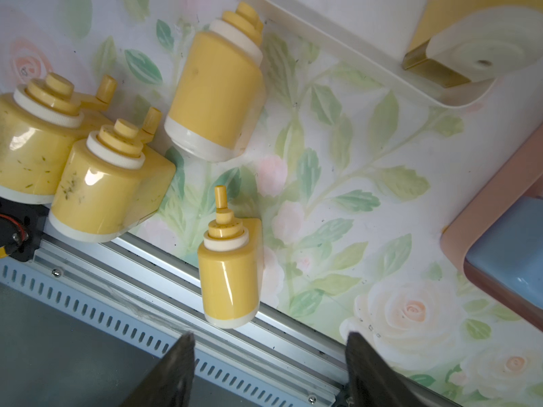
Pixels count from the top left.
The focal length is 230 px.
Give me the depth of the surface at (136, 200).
about 7.1 in
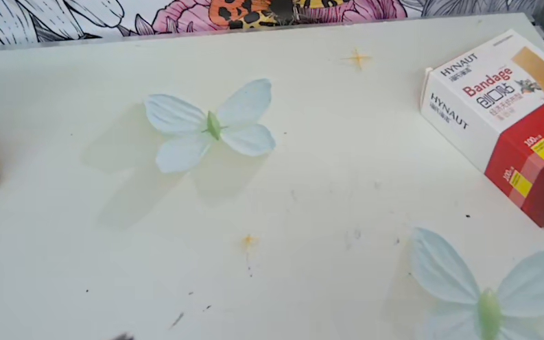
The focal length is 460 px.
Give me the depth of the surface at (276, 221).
about 13.0 in
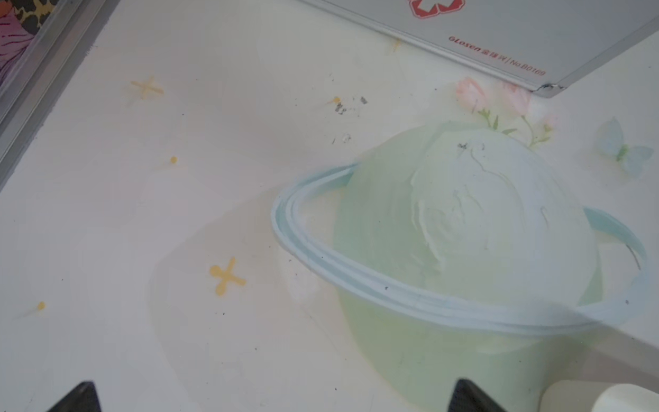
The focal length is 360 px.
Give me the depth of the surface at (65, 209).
about 8.1 in
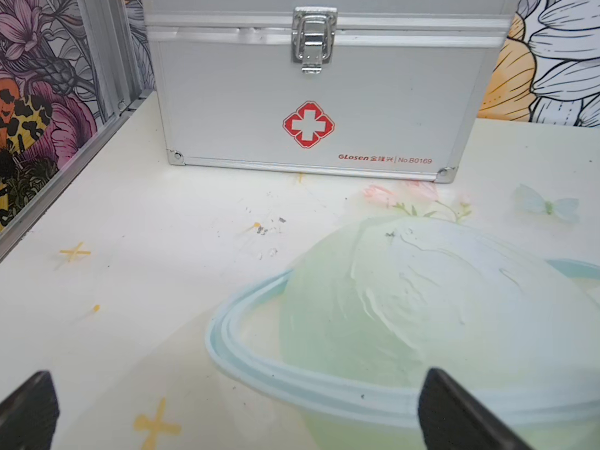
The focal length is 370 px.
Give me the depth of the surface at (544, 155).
about 14.5 in
